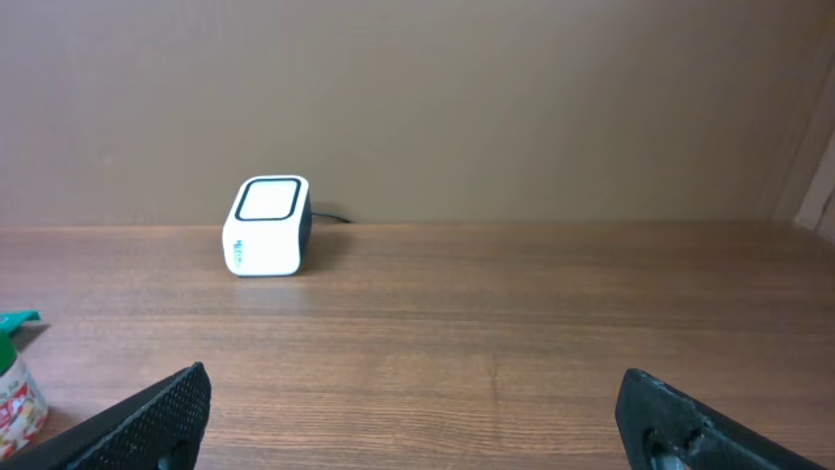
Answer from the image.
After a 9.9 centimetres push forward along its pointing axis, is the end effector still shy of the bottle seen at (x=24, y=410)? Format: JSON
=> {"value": true}
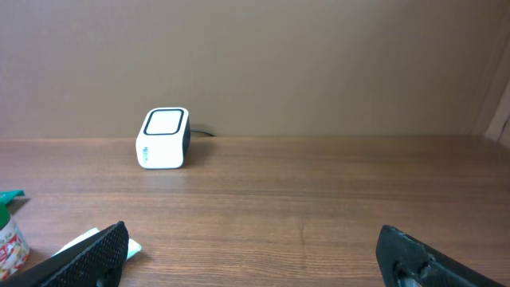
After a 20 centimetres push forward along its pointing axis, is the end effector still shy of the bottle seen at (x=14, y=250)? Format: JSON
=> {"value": false}
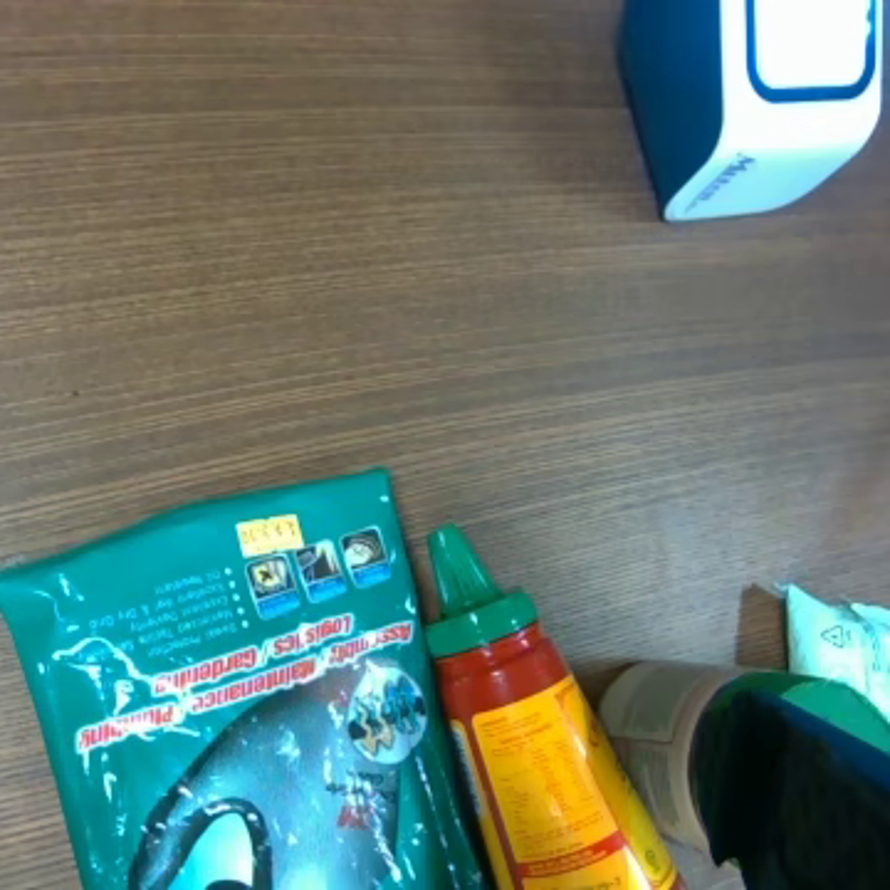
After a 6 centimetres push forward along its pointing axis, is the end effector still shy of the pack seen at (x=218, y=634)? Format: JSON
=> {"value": true}
